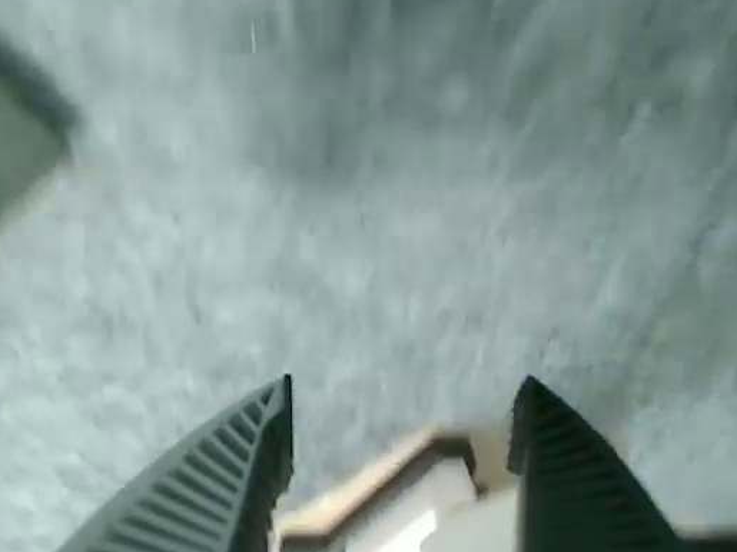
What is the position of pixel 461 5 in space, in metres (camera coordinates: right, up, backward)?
(0.019, 0.057, -0.137)

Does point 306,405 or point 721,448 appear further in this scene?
point 721,448

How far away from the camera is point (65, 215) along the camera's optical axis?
14.8 cm

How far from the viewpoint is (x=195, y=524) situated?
8.6cm

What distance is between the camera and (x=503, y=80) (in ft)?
0.486

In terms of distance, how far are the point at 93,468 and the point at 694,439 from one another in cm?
20.9

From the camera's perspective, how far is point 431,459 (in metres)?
0.222

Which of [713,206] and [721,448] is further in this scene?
[721,448]

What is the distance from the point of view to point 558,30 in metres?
0.145

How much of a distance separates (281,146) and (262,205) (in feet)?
0.051

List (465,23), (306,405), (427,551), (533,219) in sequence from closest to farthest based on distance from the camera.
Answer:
(465,23)
(533,219)
(306,405)
(427,551)

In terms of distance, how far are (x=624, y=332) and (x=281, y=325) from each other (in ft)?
0.343

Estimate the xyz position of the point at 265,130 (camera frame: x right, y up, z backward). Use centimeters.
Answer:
(-2.3, 3.3, -14.4)

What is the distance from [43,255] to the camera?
152 mm

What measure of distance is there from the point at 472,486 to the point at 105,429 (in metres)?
0.123

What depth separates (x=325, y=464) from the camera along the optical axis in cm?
20.9

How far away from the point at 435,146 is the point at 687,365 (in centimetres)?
12.6

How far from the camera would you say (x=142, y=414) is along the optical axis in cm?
18.7

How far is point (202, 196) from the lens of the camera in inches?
5.94

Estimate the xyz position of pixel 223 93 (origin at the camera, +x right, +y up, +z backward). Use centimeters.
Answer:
(-3.1, 3.9, -13.9)

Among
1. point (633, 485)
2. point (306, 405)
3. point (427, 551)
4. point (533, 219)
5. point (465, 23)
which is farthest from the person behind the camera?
point (427, 551)
